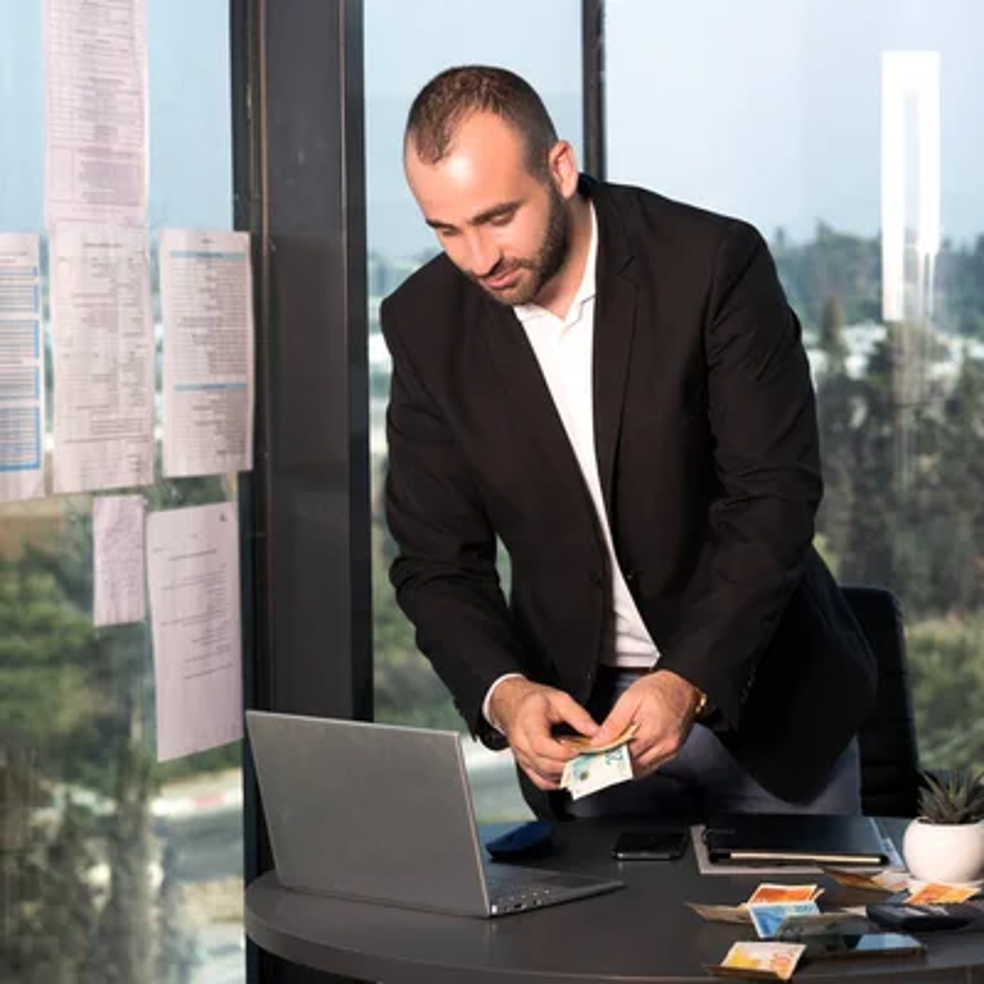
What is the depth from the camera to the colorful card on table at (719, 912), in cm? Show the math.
Edge pixels: (689, 909), (750, 910)
Real span parallel to the image plane ≈ 6.3 cm
Span in the image = sqrt((750 - 689)^2 + (910 - 909)^2) = 61 px
Focal length ≈ 2310 px
Depth = focal length * real span / span in the image = 2310 * 6.3 / 61 = 238.6 cm
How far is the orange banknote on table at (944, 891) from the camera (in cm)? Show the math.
Edge pixels: (907, 891), (982, 891)
Real span parallel to the image plane ≈ 8.0 cm
Span in the image = 982 - 907 = 75 px
Depth = focal length * real span / span in the image = 2310 * 8.0 / 75 = 246.4 cm
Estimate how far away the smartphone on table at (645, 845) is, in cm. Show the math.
Edge pixels: (614, 845), (687, 845)
Real span parallel to the image plane ≈ 8.6 cm
Span in the image = 687 - 614 = 73 px
Depth = focal length * real span / span in the image = 2310 * 8.6 / 73 = 272.1 cm
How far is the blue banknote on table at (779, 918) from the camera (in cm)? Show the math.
Edge pixels: (750, 916), (820, 913)
Real span parallel to the image plane ≈ 7.2 cm
Span in the image = sqrt((820 - 750)^2 + (916 - 913)^2) = 70 px
Depth = focal length * real span / span in the image = 2310 * 7.2 / 70 = 237.6 cm
